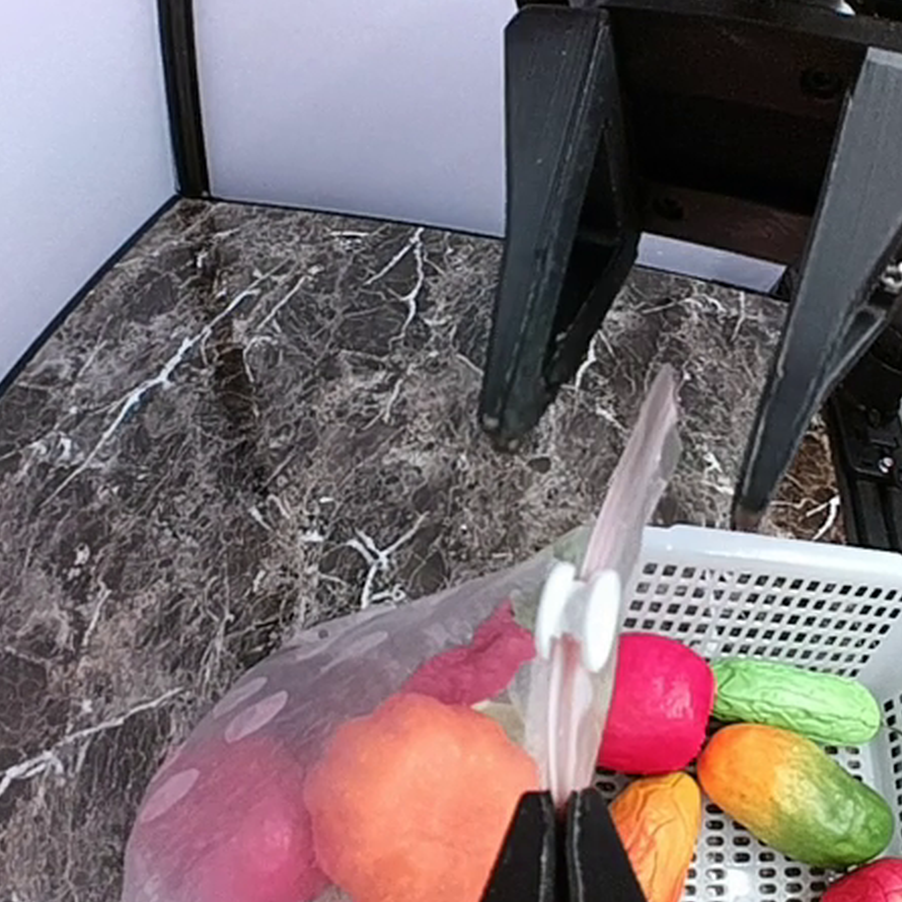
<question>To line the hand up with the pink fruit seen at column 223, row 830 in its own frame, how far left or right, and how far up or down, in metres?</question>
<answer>left: 0.100m / down: 0.088m</answer>
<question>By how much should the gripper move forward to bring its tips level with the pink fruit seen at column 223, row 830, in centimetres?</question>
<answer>4.8cm</answer>
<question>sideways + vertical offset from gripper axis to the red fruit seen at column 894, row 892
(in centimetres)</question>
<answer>right: 16.6cm / down: 21.5cm</answer>
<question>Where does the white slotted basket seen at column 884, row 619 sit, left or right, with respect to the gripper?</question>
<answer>right</answer>
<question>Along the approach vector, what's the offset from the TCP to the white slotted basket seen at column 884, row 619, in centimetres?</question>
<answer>23.1cm</answer>
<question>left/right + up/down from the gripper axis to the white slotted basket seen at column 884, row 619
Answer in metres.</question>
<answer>right: 0.192m / down: 0.151m</answer>
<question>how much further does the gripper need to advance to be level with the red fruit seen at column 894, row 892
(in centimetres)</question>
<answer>8.9cm</answer>
